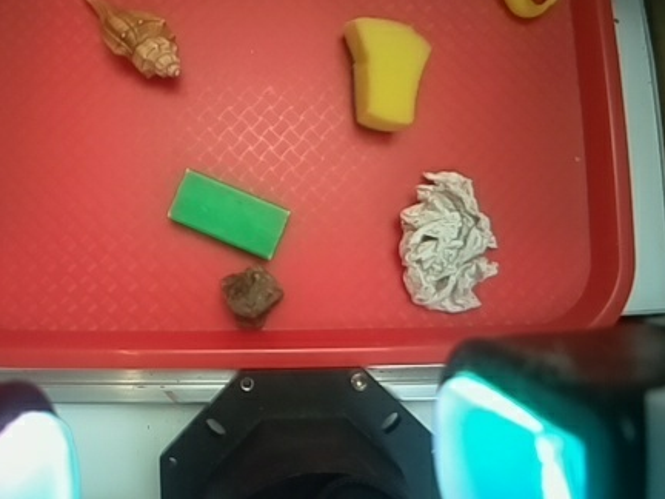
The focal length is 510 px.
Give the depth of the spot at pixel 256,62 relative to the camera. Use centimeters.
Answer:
28.6 centimeters
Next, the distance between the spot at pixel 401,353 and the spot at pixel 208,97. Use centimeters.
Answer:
17.8 centimeters
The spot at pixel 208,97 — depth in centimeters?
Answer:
28.1 centimeters
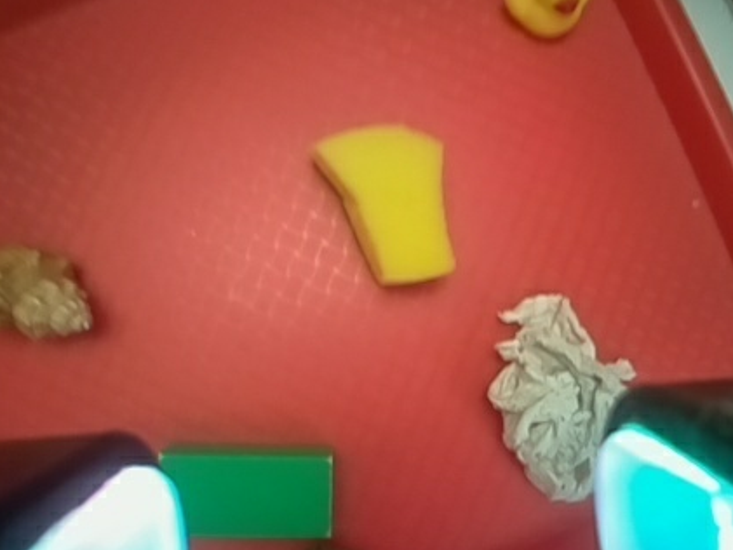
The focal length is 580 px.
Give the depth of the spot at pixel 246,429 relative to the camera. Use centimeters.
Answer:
21.5 centimeters
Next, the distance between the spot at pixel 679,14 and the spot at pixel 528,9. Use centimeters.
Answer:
6.3 centimeters
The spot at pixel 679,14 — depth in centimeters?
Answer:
21.9 centimeters
